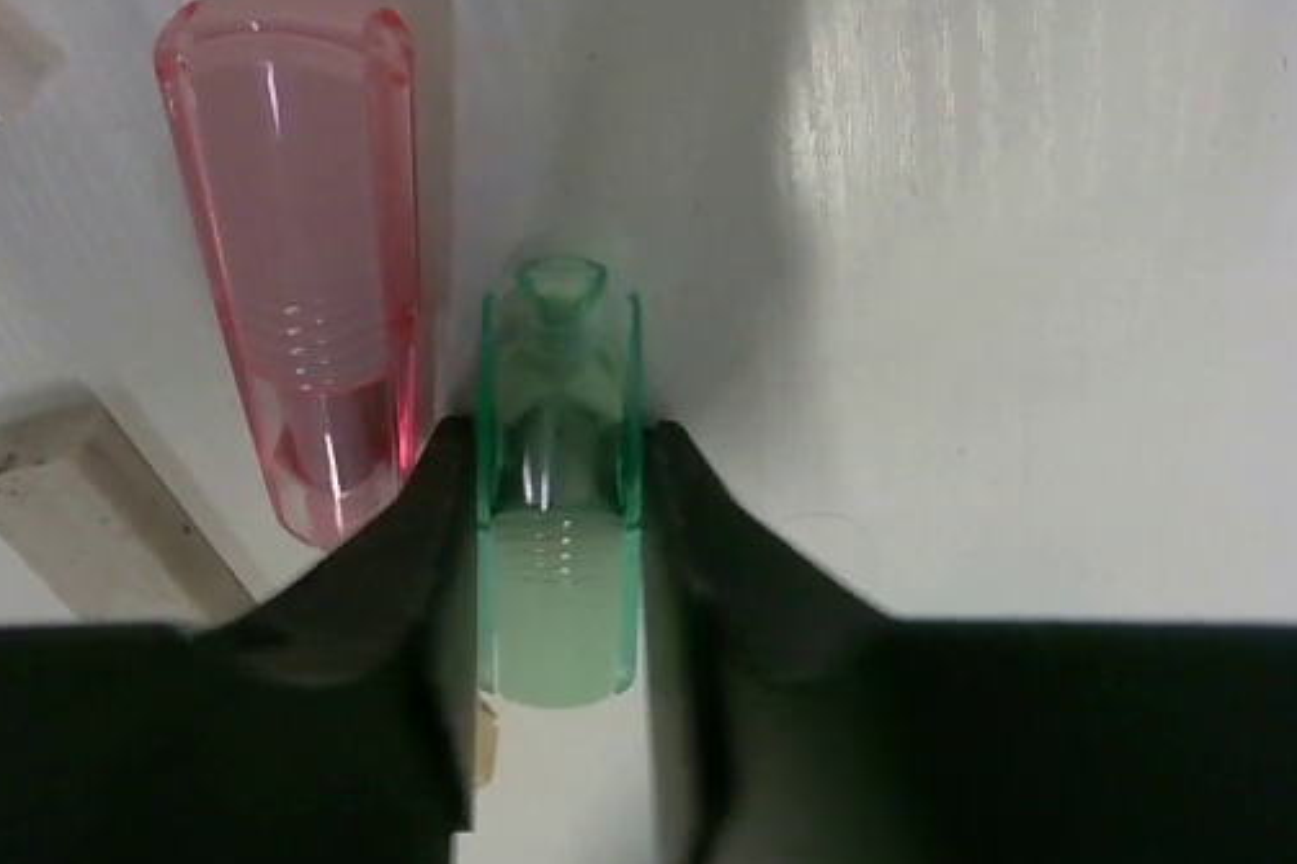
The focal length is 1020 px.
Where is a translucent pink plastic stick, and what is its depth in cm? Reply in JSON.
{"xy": [282, 73], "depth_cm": 10.6}
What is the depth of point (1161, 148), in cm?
11.9
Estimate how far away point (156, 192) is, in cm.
12.6
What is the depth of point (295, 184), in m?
0.11
